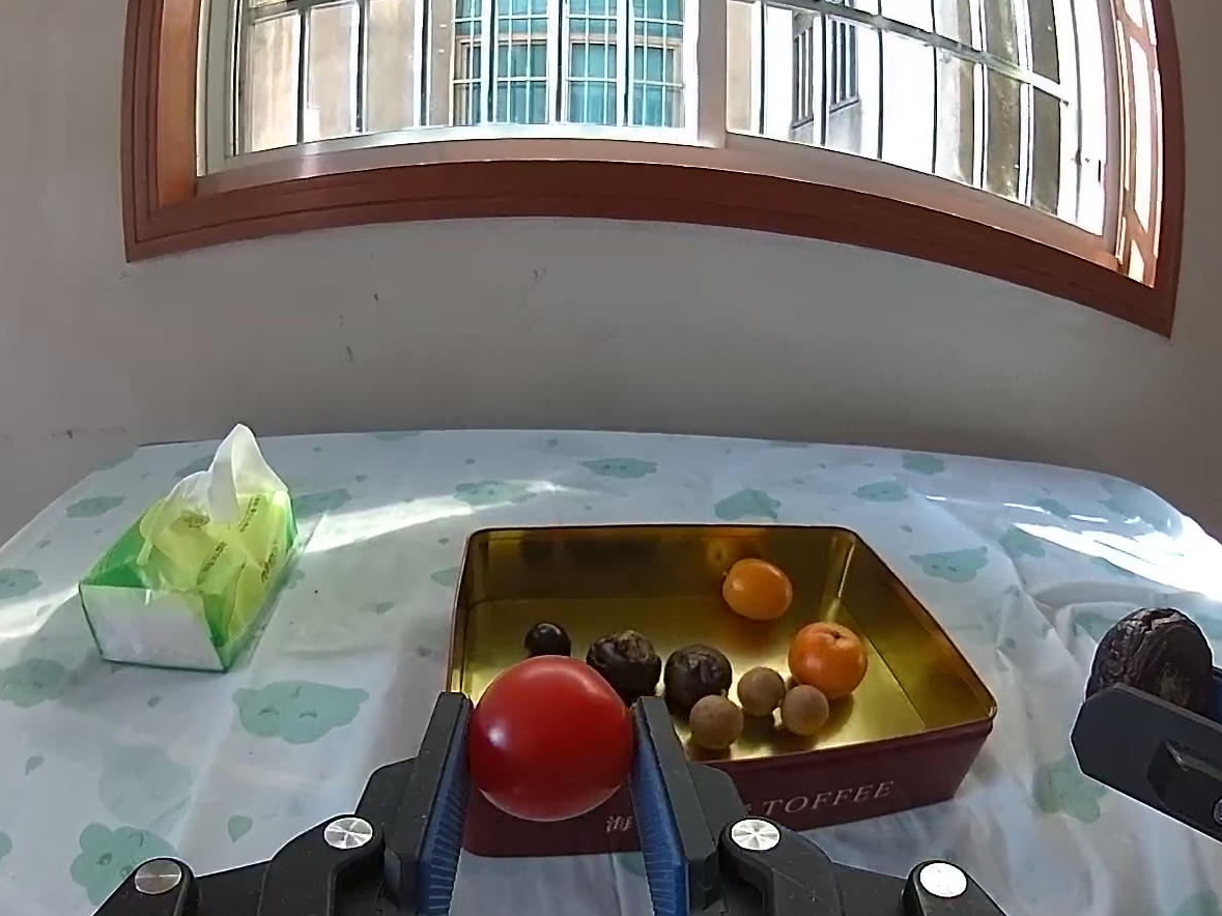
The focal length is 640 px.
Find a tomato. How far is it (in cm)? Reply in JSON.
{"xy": [547, 725], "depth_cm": 10.5}
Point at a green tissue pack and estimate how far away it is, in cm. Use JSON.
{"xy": [179, 595], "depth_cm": 29.0}
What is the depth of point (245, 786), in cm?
24.6
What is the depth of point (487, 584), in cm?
36.8
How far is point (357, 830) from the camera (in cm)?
7.8
